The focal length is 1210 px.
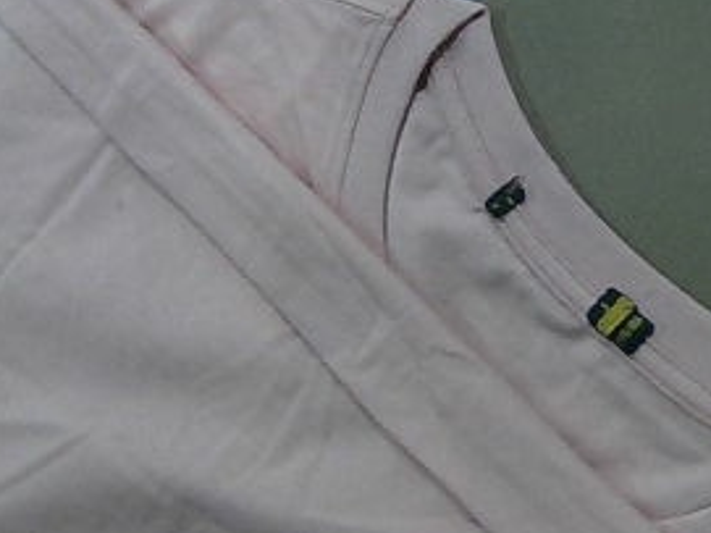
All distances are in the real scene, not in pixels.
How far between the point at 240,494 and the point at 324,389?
42mm

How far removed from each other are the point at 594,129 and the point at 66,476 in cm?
20.3

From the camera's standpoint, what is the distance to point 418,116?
0.366 metres

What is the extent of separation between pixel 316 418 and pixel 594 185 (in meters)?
0.109

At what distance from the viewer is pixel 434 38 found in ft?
1.201

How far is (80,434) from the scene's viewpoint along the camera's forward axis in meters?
0.413

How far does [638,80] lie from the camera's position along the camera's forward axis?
0.336 meters

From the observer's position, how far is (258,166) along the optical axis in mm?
391

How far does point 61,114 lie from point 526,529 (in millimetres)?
217

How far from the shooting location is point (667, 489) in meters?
0.324

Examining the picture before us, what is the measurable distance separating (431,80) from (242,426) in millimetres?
120

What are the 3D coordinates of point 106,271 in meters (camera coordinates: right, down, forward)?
(-0.080, 0.001, 0.415)

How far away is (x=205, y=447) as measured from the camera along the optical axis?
0.390m

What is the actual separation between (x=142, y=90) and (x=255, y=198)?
0.063 m

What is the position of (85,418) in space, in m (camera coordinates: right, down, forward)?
(-0.085, 0.048, 0.412)

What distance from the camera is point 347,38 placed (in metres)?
0.380

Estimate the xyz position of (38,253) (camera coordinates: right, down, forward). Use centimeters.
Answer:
(-10.5, -0.5, 43.0)

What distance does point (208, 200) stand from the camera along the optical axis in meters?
0.399
